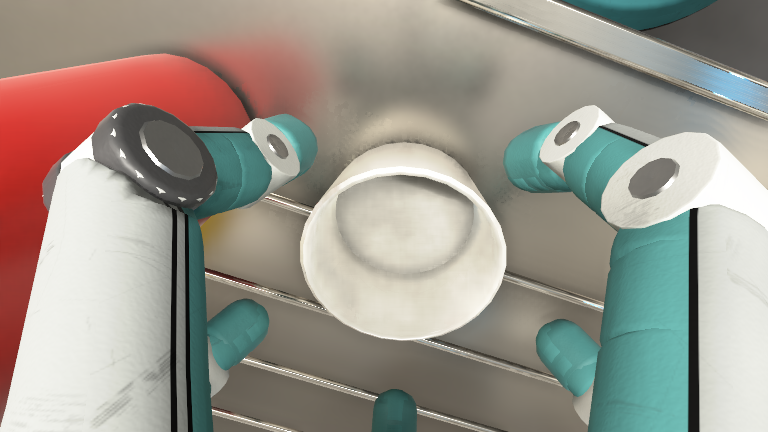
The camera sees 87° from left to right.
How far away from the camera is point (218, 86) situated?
161 millimetres

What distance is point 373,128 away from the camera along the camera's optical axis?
0.586 ft

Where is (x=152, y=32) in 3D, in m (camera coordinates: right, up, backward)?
(-0.096, 0.076, -0.167)

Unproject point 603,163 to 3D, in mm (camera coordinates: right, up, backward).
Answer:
(39, 9, -72)

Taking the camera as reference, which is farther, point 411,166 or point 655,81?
point 655,81

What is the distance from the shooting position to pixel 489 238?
16.2 centimetres

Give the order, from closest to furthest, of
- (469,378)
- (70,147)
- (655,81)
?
1. (70,147)
2. (655,81)
3. (469,378)

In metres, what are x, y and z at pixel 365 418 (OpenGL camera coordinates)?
(-0.012, -0.135, -0.268)

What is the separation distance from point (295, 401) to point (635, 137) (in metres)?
0.258

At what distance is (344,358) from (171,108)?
0.567ft

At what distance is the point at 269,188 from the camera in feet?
0.310

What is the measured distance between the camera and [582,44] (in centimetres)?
15.1

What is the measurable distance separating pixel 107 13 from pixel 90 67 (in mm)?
58

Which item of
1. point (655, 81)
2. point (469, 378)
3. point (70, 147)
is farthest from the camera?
point (469, 378)

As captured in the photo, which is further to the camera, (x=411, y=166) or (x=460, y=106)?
(x=460, y=106)

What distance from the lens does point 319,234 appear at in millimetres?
170

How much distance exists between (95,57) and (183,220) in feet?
0.545

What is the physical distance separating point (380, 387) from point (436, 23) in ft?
0.684

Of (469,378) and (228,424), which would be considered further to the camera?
(228,424)

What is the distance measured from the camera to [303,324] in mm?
234

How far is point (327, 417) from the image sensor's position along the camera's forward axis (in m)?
0.270

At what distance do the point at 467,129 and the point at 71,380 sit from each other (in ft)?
0.530

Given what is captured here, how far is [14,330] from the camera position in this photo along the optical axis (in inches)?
2.83
